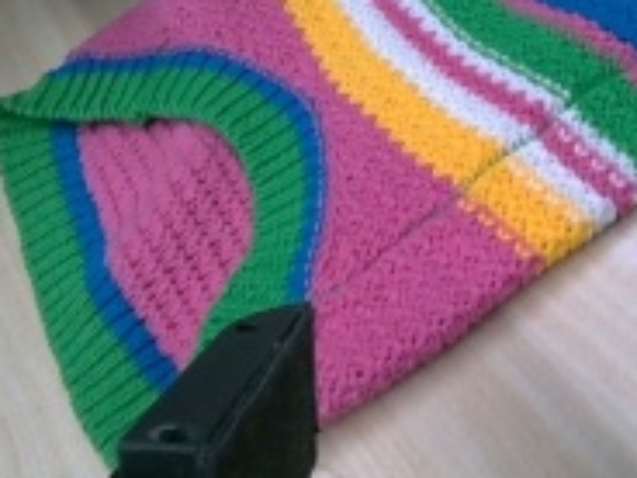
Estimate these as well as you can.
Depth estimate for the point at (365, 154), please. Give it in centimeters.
About 18.8 centimeters from the camera.
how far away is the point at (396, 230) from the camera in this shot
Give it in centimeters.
Somewhere near 17.3 centimeters.
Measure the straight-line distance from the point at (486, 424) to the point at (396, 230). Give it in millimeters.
49 millimeters
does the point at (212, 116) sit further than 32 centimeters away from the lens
No
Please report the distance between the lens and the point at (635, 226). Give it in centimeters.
15.6 centimeters, roughly.
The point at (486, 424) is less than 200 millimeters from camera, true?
Yes
